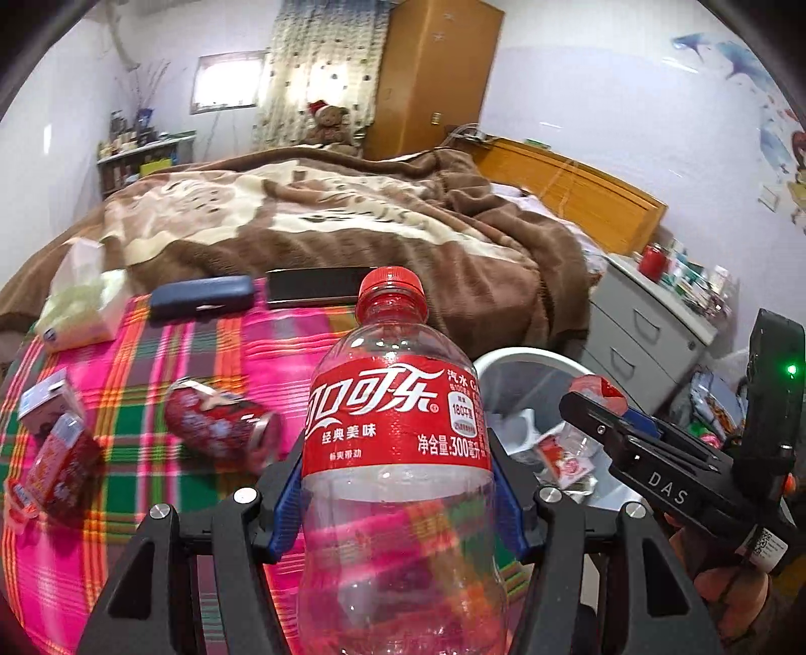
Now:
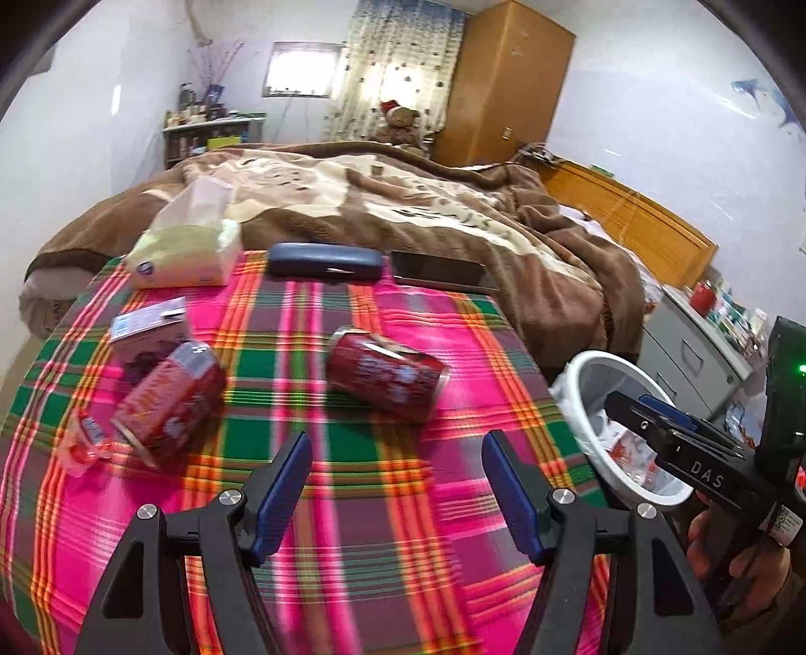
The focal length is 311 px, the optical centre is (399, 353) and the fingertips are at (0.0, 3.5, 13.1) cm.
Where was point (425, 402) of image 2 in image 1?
[241, 456]
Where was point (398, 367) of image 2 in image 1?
[214, 421]
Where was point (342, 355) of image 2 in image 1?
[173, 413]
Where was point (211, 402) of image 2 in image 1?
[86, 466]
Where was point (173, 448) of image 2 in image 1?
[65, 508]
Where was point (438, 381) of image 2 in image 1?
[252, 432]
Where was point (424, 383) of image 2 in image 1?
[237, 437]
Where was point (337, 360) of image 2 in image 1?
[170, 417]
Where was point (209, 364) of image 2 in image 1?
[78, 433]
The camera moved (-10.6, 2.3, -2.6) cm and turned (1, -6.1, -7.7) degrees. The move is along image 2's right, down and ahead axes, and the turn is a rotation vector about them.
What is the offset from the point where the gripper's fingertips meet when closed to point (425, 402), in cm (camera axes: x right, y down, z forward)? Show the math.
In image 1: (241, 456)
Lens distortion: too large to triangulate
Estimated depth ~ 20.6 cm
Right of the camera = (x - centre x) * depth / focal length = (425 - 399) * 20.6 / 311 = 1.7 cm
Down from the camera = (y - centre y) * depth / focal length = (402 - 353) * 20.6 / 311 = 3.2 cm
Offset = (right, down, depth) - fingertips = (1.7, 3.2, 20.6) - (0.0, 3.5, 13.1) = (1.7, -0.3, 7.5) cm
Between the fingers? no
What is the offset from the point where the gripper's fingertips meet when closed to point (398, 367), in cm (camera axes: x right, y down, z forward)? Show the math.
In image 1: (214, 421)
Lens distortion: too large to triangulate
Estimated depth ~ 21.0 cm
Right of the camera = (x - centre x) * depth / focal length = (398 - 399) * 21.0 / 311 = -0.1 cm
Down from the camera = (y - centre y) * depth / focal length = (367 - 353) * 21.0 / 311 = 0.9 cm
Offset = (right, down, depth) - fingertips = (-0.1, 0.9, 21.0) - (0.0, 3.5, 13.1) = (-0.1, -2.6, 7.9) cm
Between the fingers? no
